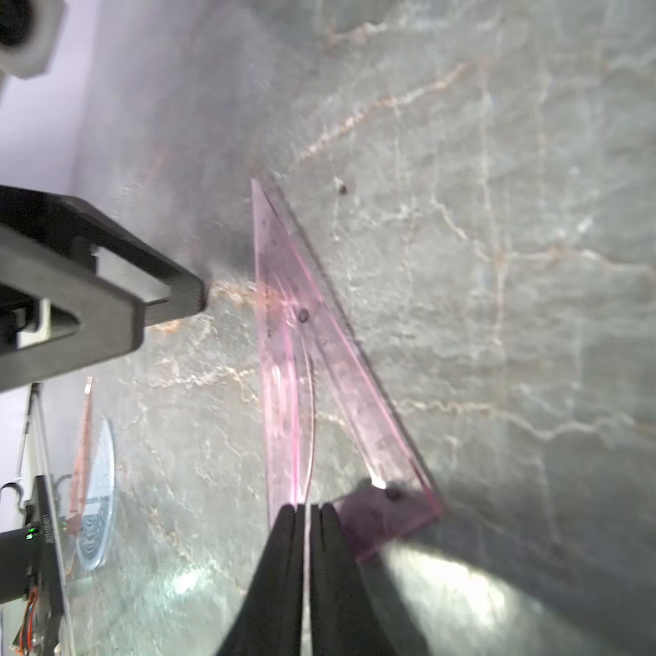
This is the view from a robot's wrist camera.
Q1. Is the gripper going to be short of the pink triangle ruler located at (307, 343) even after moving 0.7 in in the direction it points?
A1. yes

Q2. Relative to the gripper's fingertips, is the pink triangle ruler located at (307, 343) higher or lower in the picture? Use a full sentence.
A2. The pink triangle ruler located at (307, 343) is higher in the picture.

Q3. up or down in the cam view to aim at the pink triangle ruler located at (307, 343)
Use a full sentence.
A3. In the gripper's camera frame, the direction toward the pink triangle ruler located at (307, 343) is up.

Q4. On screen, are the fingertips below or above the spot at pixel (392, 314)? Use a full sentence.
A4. In the photo, the fingertips are below the spot at pixel (392, 314).

